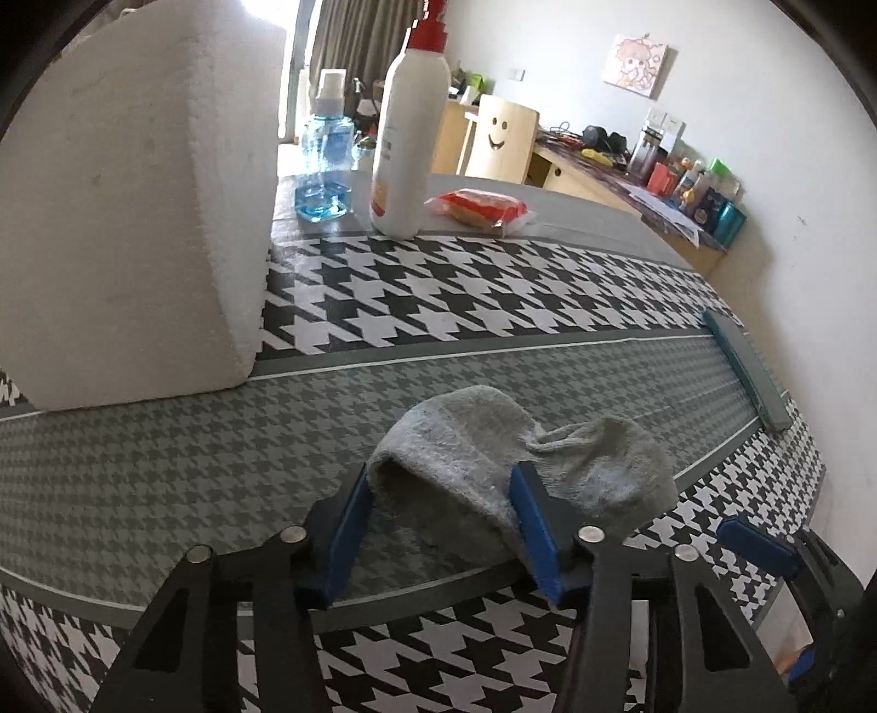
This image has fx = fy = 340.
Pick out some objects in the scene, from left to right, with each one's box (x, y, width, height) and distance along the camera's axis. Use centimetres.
clear bottle: [294, 69, 61, 153], 22.6 cm
gray cloth: [367, 386, 310, 179], 9.6 cm
red snack packet: [426, 189, 110, 47], 26.1 cm
wooden chair: [458, 95, 81, 89], 83.5 cm
wooden desk: [527, 143, 200, 135], 73.5 cm
clear bottle: [627, 124, 36, 61], 80.1 cm

